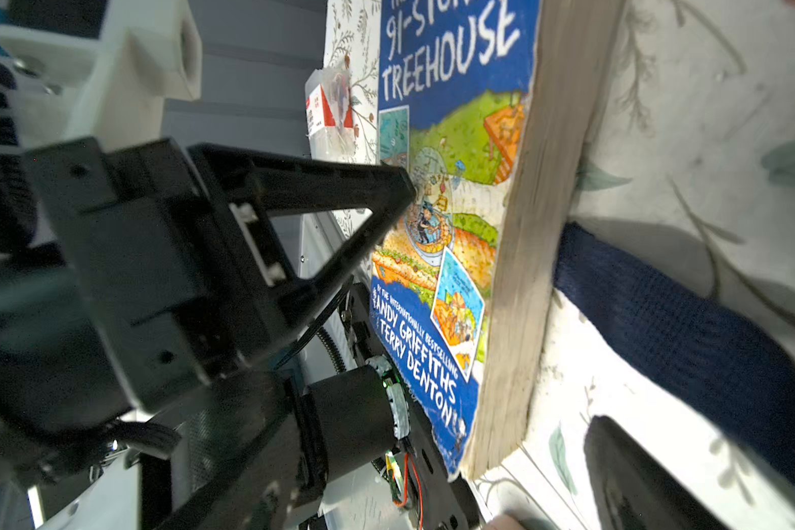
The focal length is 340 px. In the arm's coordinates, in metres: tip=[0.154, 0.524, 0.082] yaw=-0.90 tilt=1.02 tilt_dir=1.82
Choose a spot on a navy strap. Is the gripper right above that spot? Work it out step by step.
Navy strap: at (686, 333)
Where the gripper would land: (583, 369)
Offset right in the picture ≈ 0.037 m
Offset up in the picture ≈ 0.027 m
Picture right, in the arm's axes = (cos(yaw), sin(yaw)) = (cos(-0.90), sin(-0.90)) = (0.622, -0.783)
Picture up, in the arm's axes = (-sin(yaw), cos(yaw)) = (0.783, 0.622)
Move = offset right × picture right + offset up × picture up = 0.037 × (0.622, -0.783) + 0.027 × (0.783, 0.622) = (0.044, -0.012) m
Target = tip + move = (0.154, 0.524) + (0.044, -0.012) = (0.198, 0.512) m
Length of the move = √(0.044² + (-0.012)²) = 0.046 m
Lined up (within 0.02 m)? 0.046 ≥ 0.02, so no
